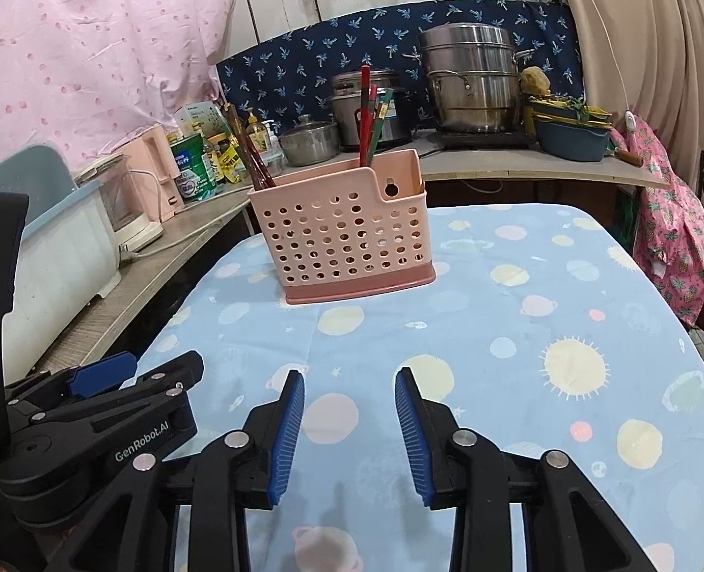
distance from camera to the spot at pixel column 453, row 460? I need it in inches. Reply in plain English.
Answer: The camera is separated from the spot at pixel column 453, row 460 by 2.7 inches.
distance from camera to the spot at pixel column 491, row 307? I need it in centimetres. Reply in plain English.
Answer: The depth of the spot at pixel column 491, row 307 is 30.3 centimetres.
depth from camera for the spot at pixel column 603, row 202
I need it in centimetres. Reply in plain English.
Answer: The range from the camera to the spot at pixel column 603, row 202 is 64.3 centimetres.
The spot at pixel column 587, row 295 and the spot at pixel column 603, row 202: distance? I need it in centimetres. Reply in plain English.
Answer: Going straight from the spot at pixel column 587, row 295 to the spot at pixel column 603, row 202 covers 61.7 centimetres.
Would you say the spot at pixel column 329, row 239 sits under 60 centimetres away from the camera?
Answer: yep
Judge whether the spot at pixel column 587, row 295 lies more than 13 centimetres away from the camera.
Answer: yep
